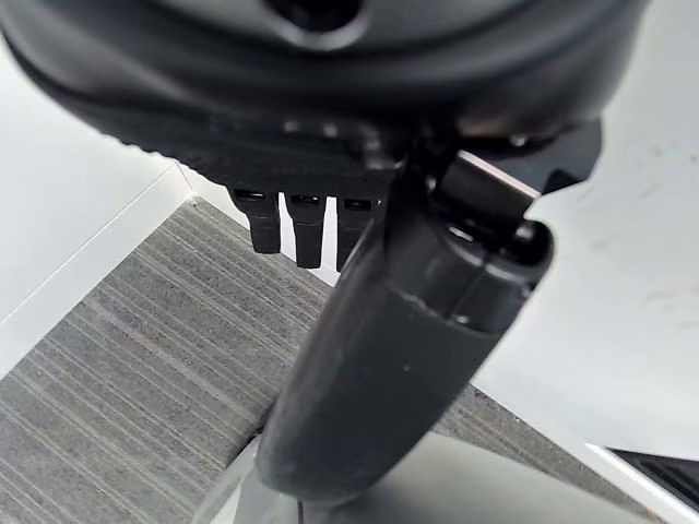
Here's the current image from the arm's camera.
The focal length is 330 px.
**Question:** For this image, is the spot at pixel x=592, y=378 less than 200mm away from the camera?
a: Yes b: No
**Answer:** b

**Question:** Less than 300mm from the camera: is that where the spot at pixel x=175, y=176 is?
a: No b: Yes
**Answer:** a

**Question:** I want the one farther from the camera, the spot at pixel x=284, y=451 or the spot at pixel x=624, y=358.
a: the spot at pixel x=284, y=451 b: the spot at pixel x=624, y=358
**Answer:** b

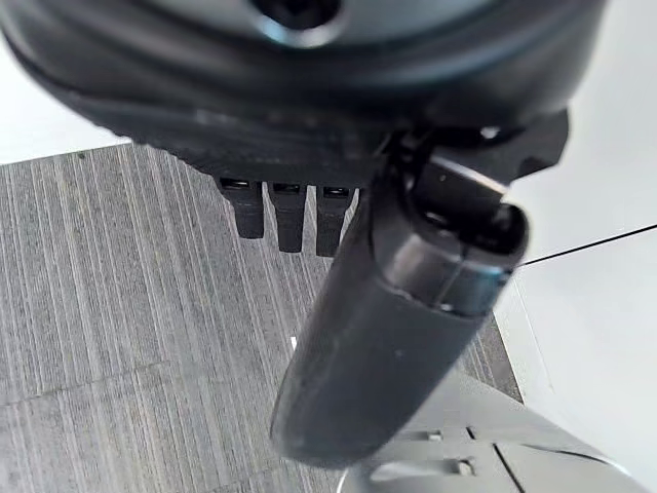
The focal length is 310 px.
**Question:** For this image, is the spot at pixel x=619, y=460 less than 220mm away from the camera?
a: No b: Yes
**Answer:** a

**Question:** Less than 400mm from the camera: is that where the spot at pixel x=58, y=274 is?
a: Yes b: No
**Answer:** b

